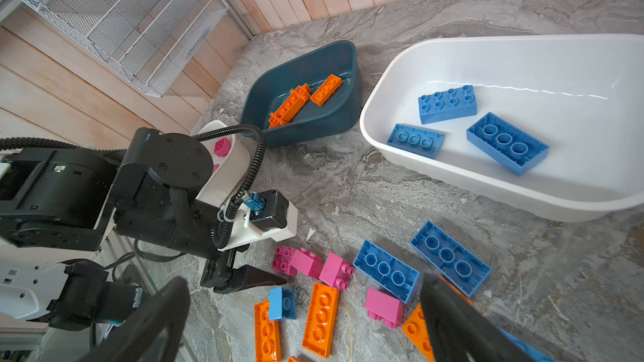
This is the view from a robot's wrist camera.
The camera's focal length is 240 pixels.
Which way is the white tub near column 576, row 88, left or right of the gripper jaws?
I'd say right.

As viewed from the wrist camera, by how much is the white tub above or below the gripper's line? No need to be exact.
That's 31 millimetres up, gripper frame.

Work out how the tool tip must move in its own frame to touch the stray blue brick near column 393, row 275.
It's 98 millimetres right, 133 millimetres down and 107 millimetres forward.

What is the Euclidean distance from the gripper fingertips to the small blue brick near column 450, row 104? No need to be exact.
I estimate 302 millimetres.

